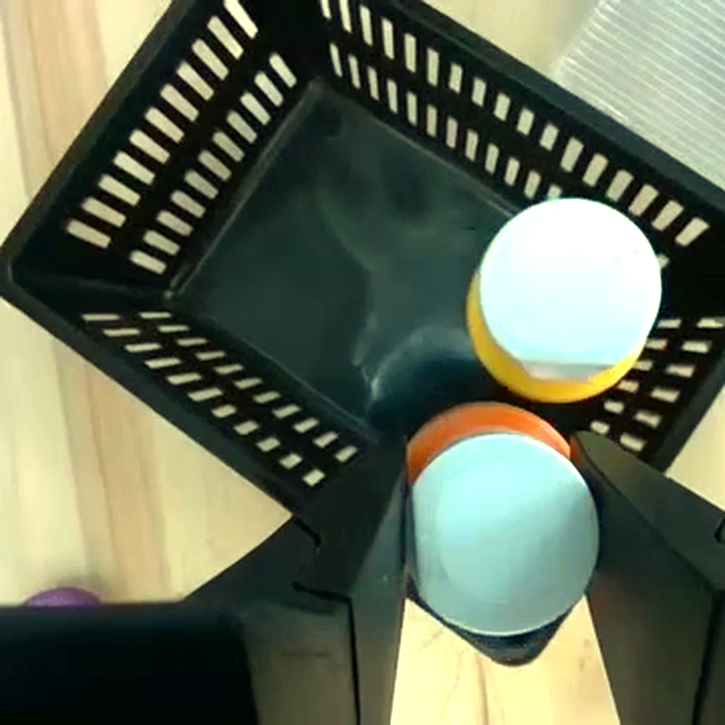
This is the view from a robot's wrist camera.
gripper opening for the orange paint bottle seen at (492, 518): 2.5 centimeters.
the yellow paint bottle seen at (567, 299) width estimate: 2.7 centimeters.
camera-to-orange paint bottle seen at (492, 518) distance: 8.6 centimeters.
